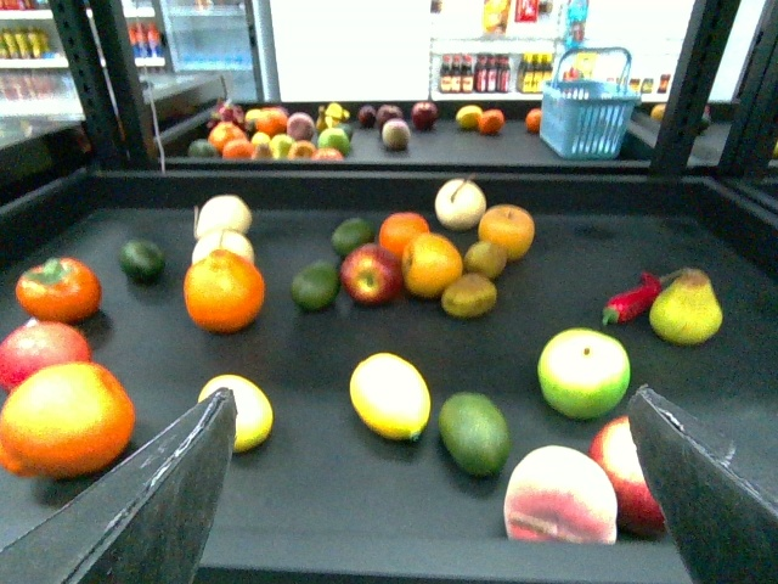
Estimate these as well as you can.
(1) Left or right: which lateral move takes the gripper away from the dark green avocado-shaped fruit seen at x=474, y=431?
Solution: Left
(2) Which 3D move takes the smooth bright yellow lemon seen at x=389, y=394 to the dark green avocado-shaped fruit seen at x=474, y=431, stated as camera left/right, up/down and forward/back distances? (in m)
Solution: 0.073 m right, 0.026 m down, 0.030 m back
